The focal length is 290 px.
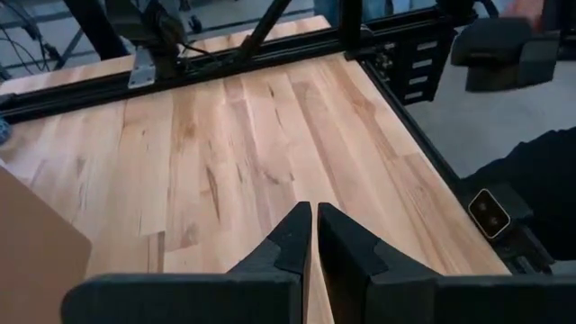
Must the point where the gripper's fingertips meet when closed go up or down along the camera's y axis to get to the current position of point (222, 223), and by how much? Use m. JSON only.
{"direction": "down", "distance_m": 0.052}

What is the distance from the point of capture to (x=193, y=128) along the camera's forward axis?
48.5 cm

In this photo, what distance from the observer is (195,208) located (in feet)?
1.246

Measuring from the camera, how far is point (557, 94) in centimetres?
138.6

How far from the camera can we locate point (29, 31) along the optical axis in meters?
2.141

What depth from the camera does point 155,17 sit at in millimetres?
480

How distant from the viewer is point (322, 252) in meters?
0.094

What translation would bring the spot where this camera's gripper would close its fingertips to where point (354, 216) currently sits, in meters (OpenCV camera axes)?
(0.066, 0.042, 0.239)

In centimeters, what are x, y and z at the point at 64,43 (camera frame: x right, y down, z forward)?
(-165.7, -89.5, 211.4)

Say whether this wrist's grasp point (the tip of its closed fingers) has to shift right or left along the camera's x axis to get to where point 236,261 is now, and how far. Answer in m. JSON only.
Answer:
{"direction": "left", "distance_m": 0.071}

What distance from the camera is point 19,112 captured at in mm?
543

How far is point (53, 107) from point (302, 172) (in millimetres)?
505

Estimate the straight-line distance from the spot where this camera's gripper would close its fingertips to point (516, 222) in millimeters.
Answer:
264

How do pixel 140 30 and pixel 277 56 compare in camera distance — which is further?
pixel 277 56

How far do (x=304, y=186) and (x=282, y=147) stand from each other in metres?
0.082

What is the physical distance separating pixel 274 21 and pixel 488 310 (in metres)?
0.566

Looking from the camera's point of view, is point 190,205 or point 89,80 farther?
point 89,80

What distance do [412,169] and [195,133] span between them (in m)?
0.334

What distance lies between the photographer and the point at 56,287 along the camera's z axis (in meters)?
0.291

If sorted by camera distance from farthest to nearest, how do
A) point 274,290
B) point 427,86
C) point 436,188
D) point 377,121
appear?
point 427,86, point 377,121, point 436,188, point 274,290

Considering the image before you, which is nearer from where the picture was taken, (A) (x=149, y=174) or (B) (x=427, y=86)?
(A) (x=149, y=174)

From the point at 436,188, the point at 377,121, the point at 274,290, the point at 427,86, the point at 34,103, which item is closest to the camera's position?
the point at 274,290

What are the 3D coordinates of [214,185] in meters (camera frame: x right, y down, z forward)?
(-0.104, 0.028, 0.401)

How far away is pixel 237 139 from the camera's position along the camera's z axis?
0.456 meters

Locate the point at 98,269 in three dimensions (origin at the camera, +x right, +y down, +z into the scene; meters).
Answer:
(-0.223, 0.120, 0.335)

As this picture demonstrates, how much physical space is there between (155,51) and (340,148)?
37.9cm

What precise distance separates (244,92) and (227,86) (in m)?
0.042
